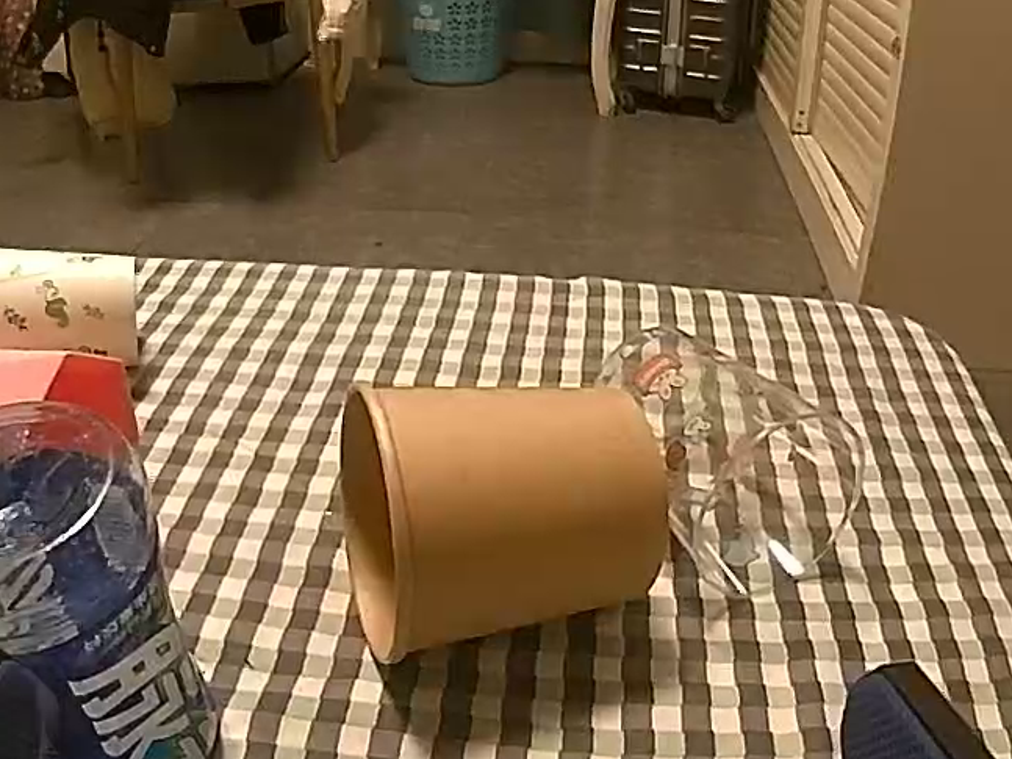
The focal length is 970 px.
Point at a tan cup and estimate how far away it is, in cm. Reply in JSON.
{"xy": [485, 507], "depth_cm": 26.9}
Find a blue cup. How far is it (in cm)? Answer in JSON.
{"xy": [16, 535], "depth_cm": 21.3}
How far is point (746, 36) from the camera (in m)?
2.313
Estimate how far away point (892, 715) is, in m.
0.093
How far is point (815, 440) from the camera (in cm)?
34.9
